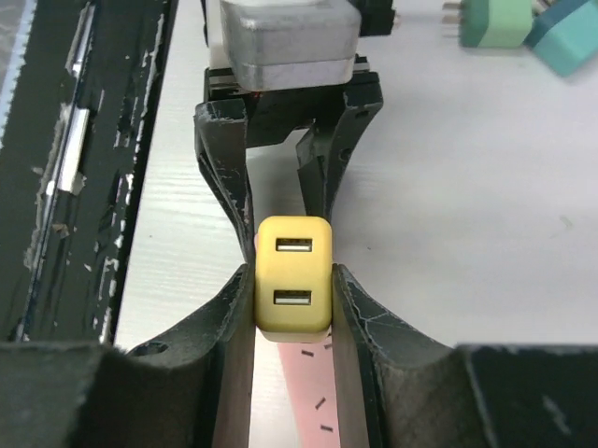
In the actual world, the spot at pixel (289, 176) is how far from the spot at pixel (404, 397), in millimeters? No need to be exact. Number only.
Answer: 255
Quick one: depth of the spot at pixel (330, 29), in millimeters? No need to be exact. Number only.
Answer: 126
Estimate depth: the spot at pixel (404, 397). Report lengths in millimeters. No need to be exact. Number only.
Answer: 49
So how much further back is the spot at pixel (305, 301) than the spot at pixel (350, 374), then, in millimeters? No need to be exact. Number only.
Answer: 50
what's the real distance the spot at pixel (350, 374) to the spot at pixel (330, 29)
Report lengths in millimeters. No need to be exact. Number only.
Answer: 102
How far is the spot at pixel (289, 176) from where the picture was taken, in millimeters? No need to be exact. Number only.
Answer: 297
